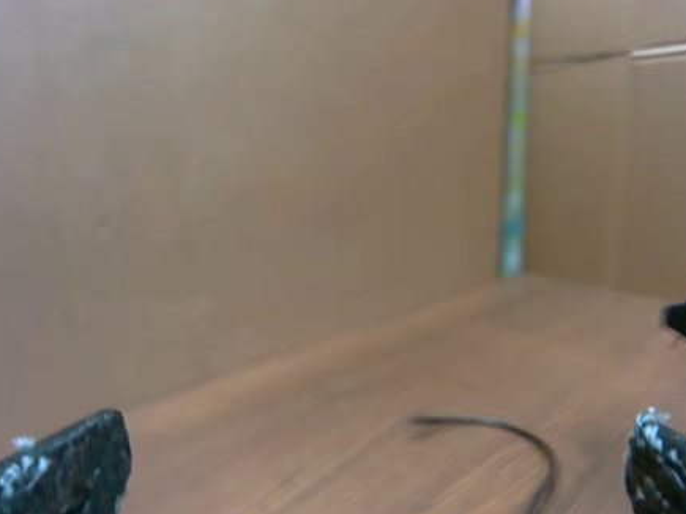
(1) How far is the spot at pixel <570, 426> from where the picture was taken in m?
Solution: 0.536
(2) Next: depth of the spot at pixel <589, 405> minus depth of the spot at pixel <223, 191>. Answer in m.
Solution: -0.118
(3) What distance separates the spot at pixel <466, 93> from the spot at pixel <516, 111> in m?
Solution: 0.171
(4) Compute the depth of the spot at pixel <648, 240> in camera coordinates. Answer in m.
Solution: 0.917
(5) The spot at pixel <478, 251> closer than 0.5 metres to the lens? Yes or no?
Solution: no
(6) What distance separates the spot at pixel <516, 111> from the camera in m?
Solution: 1.065
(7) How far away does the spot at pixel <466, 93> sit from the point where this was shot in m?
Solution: 0.960
